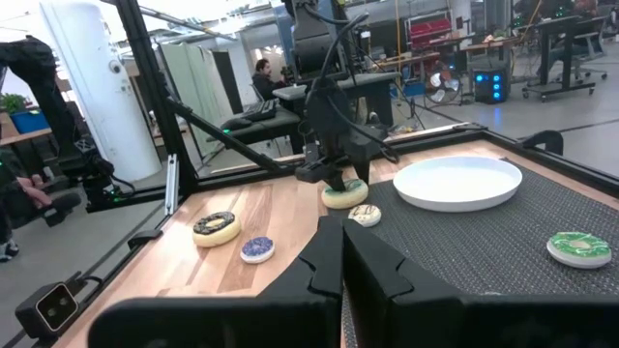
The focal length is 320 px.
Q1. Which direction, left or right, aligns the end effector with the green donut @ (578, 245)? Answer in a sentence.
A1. The green donut @ (578, 245) is positioned to the gripper's right.

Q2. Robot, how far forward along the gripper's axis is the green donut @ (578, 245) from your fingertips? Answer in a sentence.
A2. The green donut @ (578, 245) lies ahead of the gripper tips, along the gripper axis, by 179 millimetres.

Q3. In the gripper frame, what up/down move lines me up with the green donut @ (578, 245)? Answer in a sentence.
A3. The TCP, moving up or down in the gripper's frame to center on the green donut @ (578, 245), needs to go 123 millimetres down.

